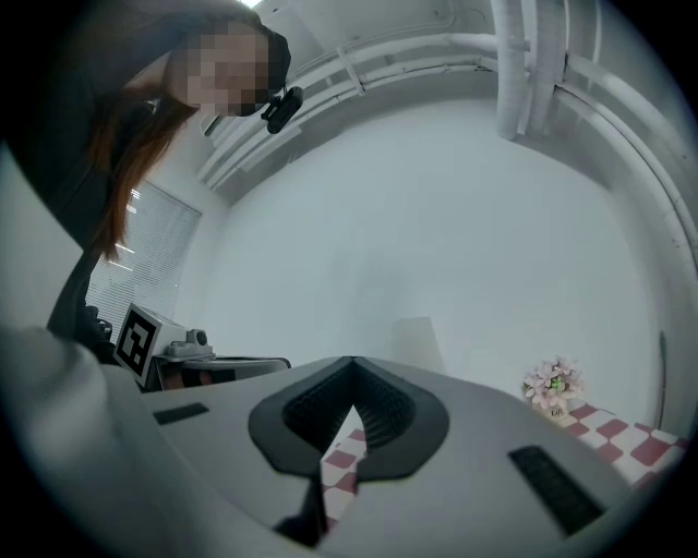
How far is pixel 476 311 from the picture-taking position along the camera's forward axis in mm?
463

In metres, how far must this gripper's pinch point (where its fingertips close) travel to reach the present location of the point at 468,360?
0.54

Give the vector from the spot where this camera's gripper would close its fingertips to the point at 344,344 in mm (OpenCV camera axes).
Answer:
(-23, 218, 519)

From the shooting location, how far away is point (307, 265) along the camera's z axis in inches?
32.67

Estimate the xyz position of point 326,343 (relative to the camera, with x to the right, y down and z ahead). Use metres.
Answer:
(-0.105, 0.282, 0.658)

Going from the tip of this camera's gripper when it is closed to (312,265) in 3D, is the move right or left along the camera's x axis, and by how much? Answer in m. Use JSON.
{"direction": "left", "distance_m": 0.190}

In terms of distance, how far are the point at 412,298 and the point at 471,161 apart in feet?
2.42

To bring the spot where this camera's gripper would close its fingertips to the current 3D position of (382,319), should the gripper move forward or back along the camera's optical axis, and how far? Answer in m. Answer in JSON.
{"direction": "forward", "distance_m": 0.486}

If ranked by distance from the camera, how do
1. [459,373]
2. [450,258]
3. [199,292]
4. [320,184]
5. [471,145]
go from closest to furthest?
[459,373] < [450,258] < [471,145] < [320,184] < [199,292]

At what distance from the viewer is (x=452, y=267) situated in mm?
539

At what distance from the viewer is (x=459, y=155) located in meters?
0.64

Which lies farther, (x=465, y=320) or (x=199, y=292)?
(x=199, y=292)

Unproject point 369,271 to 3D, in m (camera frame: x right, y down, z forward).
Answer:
(0.072, -0.019, 0.672)

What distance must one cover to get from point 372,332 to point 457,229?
51.6 cm

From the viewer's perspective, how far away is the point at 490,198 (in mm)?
529

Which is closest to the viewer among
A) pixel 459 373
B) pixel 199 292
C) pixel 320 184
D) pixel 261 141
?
pixel 459 373

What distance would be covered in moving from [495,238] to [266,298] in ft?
3.74

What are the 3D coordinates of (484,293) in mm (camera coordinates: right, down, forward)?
(445, 58, 464)

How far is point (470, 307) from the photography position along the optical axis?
474 millimetres

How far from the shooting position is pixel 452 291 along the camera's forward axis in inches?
20.34

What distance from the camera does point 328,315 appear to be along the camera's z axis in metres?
0.69

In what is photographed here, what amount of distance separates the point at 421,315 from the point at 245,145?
194.7 centimetres

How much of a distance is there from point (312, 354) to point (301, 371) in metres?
0.66

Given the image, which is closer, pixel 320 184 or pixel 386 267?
pixel 386 267

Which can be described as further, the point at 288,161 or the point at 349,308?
the point at 288,161

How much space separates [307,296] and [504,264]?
0.82 m

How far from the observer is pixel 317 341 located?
0.68m
